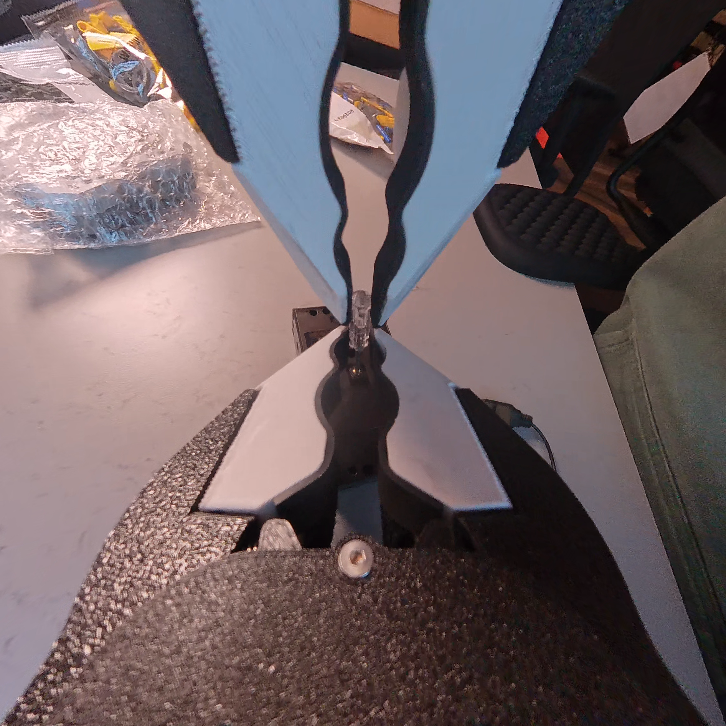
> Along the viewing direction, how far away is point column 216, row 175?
23.9 cm
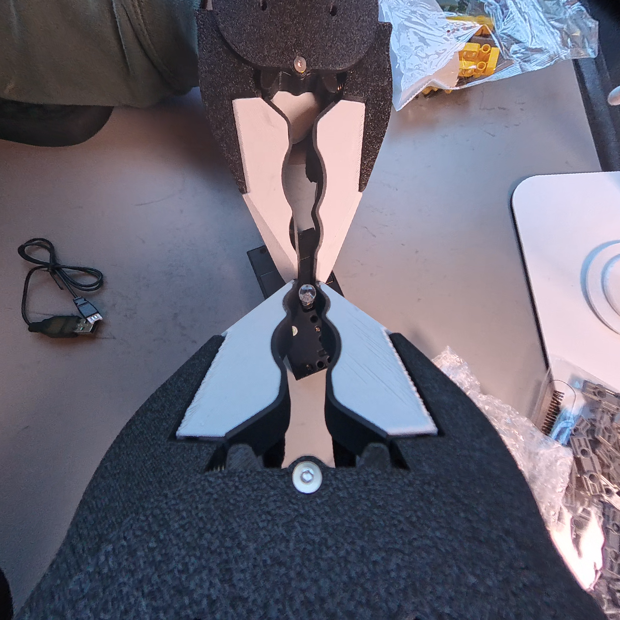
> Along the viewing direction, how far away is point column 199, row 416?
6.7 cm
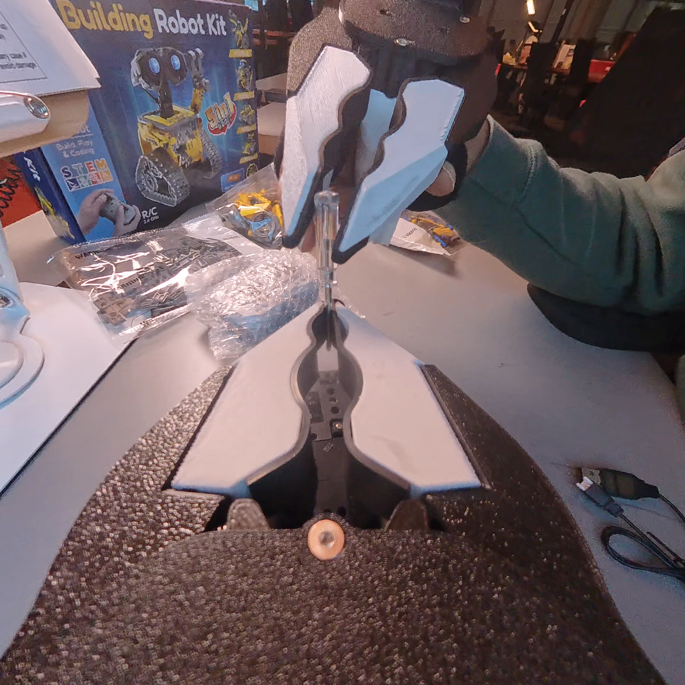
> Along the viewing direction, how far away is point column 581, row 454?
24.0 cm
